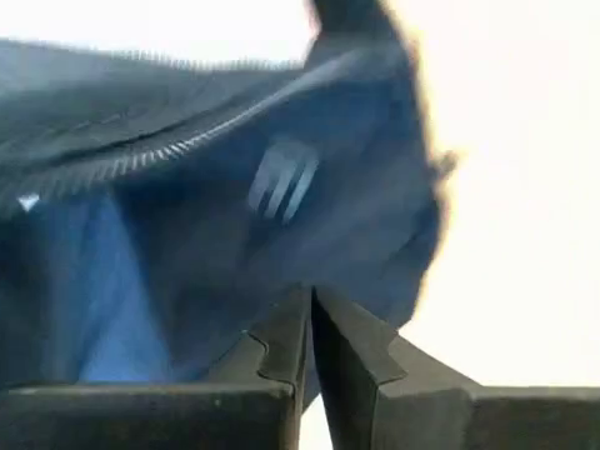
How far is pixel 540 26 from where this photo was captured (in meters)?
0.438

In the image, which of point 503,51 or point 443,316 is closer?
point 443,316

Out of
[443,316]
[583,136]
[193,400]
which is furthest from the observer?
[583,136]

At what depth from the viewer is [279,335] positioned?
0.236 ft

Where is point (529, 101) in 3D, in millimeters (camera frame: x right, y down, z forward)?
(217, -117, 399)

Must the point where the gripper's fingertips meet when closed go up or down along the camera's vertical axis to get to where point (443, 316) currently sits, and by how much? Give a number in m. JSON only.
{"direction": "down", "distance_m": 0.048}

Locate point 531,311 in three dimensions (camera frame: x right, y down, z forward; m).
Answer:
(0.183, 0.069, 0.331)

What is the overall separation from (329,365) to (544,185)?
0.364 m

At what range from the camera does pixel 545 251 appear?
352mm

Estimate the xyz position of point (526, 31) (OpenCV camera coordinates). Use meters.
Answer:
(0.231, -0.197, 0.428)

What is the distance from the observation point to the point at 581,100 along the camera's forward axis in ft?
1.386

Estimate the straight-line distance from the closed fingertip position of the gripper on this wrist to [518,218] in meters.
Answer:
0.304

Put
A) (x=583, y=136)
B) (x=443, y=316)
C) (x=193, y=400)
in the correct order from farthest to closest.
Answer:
(x=583, y=136) → (x=443, y=316) → (x=193, y=400)

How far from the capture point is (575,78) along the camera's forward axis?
1.412 feet

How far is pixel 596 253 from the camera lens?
0.369 meters

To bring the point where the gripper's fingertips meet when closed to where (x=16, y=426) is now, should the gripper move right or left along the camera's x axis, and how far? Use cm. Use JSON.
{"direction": "left", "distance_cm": 2.7}

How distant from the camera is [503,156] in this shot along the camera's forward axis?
0.368 meters

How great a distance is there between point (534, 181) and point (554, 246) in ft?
0.194

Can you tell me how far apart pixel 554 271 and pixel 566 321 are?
41 millimetres

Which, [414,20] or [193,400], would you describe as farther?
[414,20]

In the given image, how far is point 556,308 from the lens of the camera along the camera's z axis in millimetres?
339

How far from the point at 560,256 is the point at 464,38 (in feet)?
0.717

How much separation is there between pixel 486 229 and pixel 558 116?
159 millimetres

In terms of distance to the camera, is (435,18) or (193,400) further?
(435,18)

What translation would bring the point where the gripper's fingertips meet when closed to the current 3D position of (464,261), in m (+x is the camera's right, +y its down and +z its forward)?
(0.125, 0.009, 0.214)

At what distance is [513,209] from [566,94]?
0.158 m

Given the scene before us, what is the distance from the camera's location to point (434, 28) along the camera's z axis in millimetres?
388
